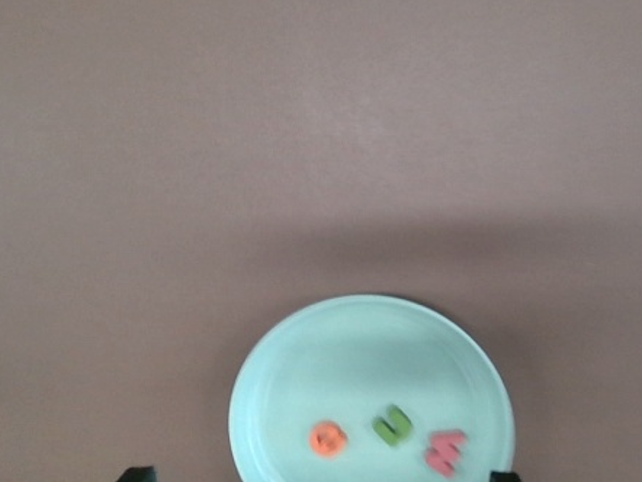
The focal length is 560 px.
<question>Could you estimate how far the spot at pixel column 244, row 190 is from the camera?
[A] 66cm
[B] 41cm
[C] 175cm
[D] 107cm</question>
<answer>[B] 41cm</answer>
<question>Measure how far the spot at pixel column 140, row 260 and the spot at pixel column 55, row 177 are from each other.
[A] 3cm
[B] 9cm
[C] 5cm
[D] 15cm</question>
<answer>[B] 9cm</answer>
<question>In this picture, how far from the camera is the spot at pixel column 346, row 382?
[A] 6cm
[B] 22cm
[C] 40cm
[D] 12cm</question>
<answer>[C] 40cm</answer>
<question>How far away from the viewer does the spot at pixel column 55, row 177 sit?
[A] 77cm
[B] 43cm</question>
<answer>[B] 43cm</answer>
